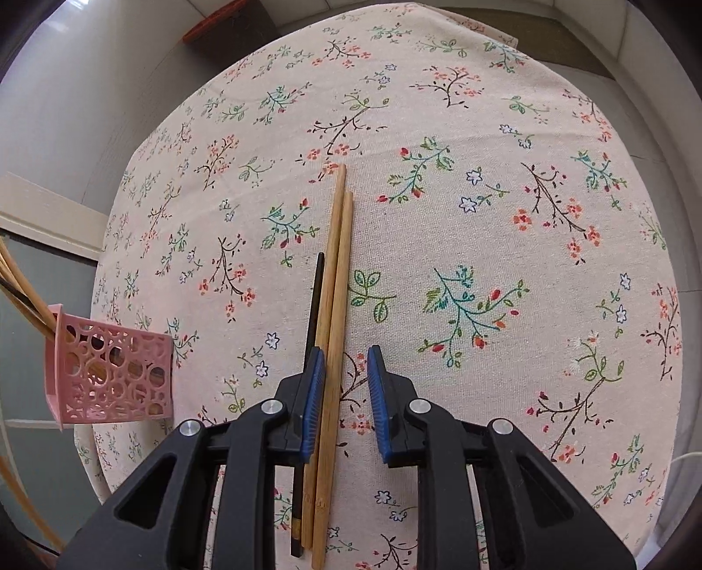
How far away from the viewer does point (473, 382) sit?
~4.2 inches

How far away from the viewer does point (356, 451) sit?
~4.7 inches

How far away from the viewer does point (478, 272) sit?
~4.6 inches

